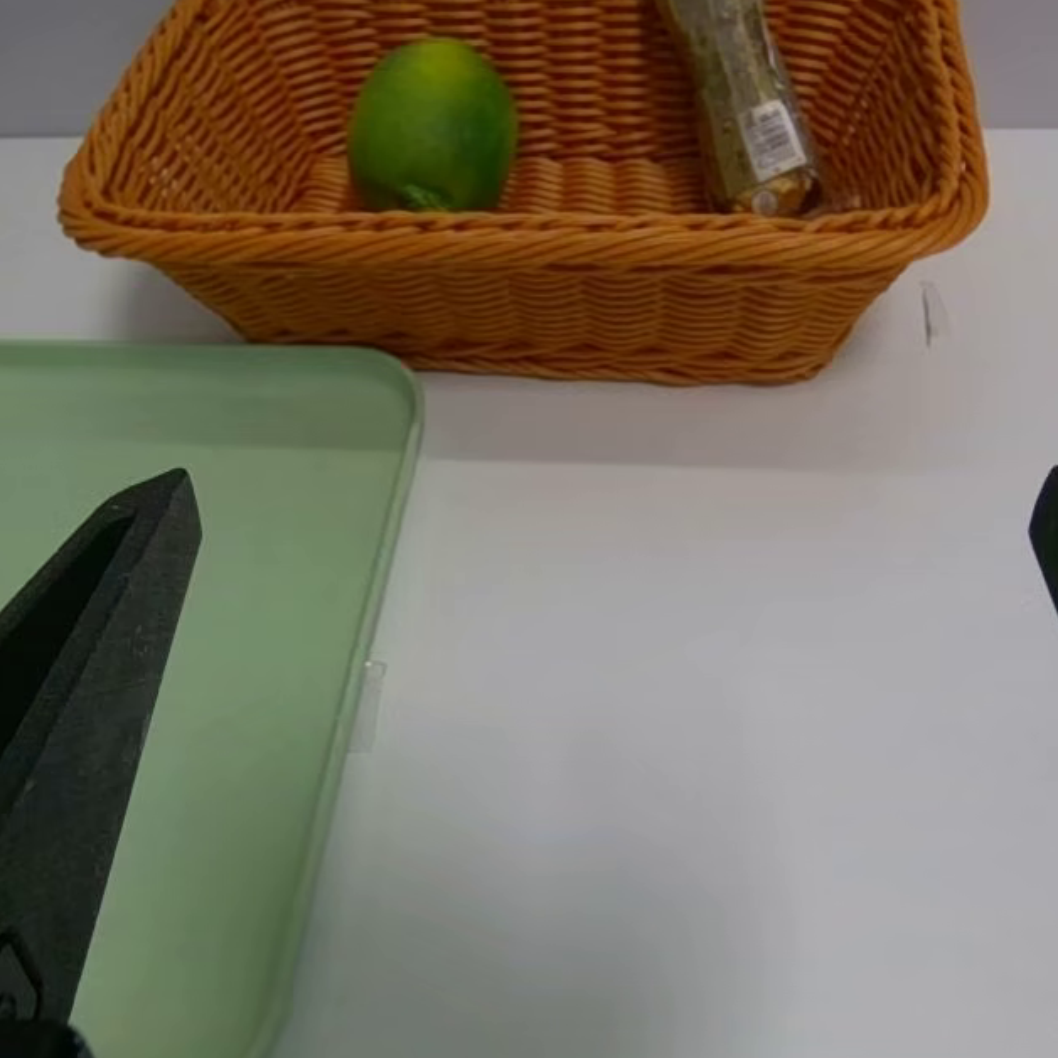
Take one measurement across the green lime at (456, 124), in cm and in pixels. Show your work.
True size ≈ 6.2 cm
Edge pixels: (351, 124), (516, 124)
Size in the image = 516 - 351 = 165 px
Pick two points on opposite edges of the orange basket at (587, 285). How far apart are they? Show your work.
True size ≈ 29.6 cm
Edge pixels: (71, 160), (984, 160)
Size in the image = 984 - 71 = 913 px
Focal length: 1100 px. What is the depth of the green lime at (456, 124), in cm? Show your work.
Distance = focal length · true size / size in the image = 1100 · 6.2 / 165 = 41.3 cm
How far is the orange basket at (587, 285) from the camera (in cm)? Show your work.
Distance = focal length · true size / size in the image = 1100 · 29.6 / 913 = 35.7 cm
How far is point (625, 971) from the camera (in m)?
0.27
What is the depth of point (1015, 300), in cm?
42.2
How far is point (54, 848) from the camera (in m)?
0.09
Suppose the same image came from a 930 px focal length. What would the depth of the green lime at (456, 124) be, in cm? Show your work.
Distance = focal length · true size / size in the image = 930 · 6.2 / 165 = 34.9 cm
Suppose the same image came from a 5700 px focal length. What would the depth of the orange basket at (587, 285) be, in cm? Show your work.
Distance = focal length · true size / size in the image = 5700 · 29.6 / 913 = 184.8 cm
